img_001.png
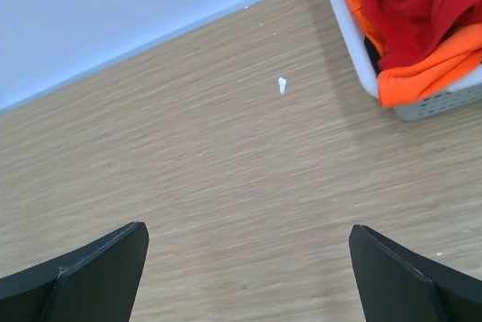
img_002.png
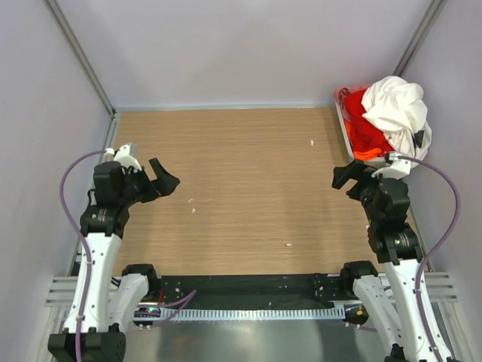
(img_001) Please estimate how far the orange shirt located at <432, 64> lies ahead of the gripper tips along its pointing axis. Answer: 17.8 cm
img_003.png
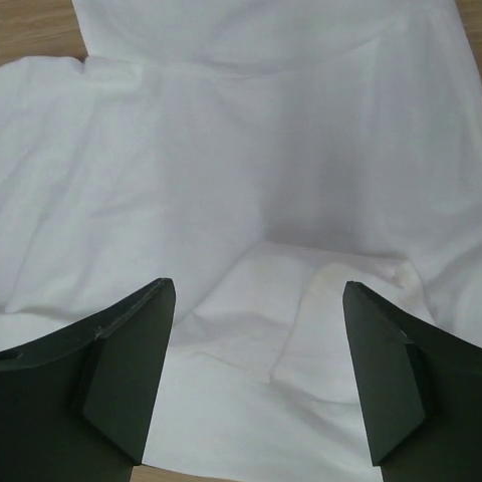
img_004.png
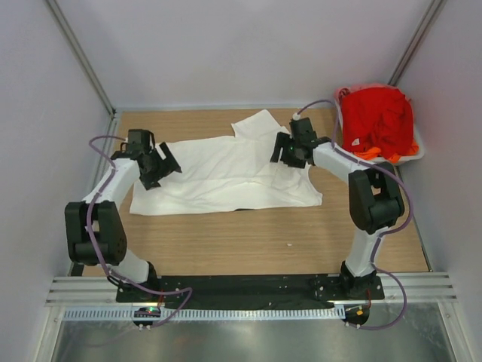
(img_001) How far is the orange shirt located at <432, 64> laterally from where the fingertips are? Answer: 14.9 cm to the right
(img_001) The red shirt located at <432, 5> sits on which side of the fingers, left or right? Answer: right
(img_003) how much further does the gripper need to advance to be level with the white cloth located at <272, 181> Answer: 11.1 cm
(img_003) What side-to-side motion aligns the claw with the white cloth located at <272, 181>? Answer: 0.8 cm to the right
